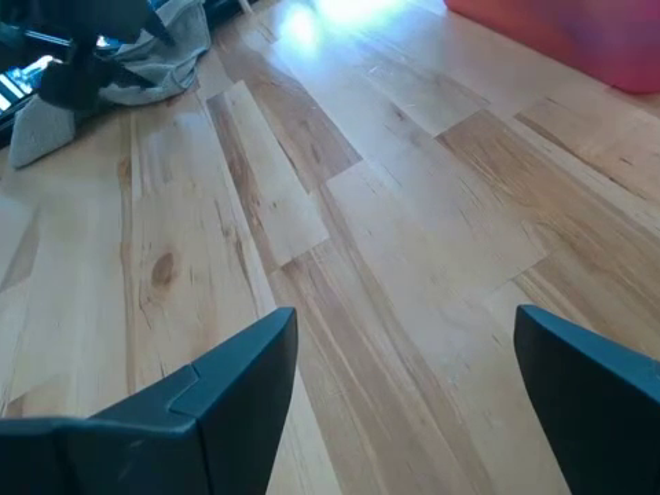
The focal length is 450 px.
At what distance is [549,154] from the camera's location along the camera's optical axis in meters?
0.23

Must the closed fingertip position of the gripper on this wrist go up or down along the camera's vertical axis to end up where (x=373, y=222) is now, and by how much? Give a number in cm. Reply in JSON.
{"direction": "up", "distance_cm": 3.4}

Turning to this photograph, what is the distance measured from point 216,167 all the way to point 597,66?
0.28 metres

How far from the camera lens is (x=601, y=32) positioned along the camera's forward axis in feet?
0.76

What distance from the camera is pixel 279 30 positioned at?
0.52 m

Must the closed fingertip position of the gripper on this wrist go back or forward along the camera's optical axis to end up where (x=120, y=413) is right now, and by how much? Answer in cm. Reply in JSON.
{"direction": "back", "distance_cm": 4.6}

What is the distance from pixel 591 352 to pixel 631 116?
0.21 m

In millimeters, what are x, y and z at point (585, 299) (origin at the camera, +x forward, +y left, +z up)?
(175, -105, -21)

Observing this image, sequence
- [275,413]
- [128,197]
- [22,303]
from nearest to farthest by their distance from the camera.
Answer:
[275,413] < [22,303] < [128,197]

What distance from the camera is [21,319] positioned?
1.125ft

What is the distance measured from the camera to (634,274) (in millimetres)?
172

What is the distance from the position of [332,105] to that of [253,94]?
0.11m

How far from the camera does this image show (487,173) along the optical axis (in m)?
0.24

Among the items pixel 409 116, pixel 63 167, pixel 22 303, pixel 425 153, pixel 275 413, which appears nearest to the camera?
pixel 275 413

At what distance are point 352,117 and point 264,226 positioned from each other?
11.1cm

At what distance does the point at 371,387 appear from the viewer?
19.1 cm

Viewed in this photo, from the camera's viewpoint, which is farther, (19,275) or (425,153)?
(19,275)

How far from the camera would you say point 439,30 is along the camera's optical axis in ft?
1.22

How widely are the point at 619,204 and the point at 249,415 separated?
19.6 cm

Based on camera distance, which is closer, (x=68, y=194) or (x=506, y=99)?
(x=506, y=99)

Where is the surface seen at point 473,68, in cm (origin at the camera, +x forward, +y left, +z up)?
(31.4, -10.4, 13.0)

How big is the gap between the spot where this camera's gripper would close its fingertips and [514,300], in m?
0.10

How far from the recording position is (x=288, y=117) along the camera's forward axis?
377 millimetres

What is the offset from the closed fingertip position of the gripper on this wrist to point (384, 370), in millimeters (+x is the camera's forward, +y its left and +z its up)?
(86, -4, -35)

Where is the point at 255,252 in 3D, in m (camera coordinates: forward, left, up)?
(0.283, 0.046, -0.003)

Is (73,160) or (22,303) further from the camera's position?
(73,160)

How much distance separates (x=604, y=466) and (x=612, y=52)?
0.24m
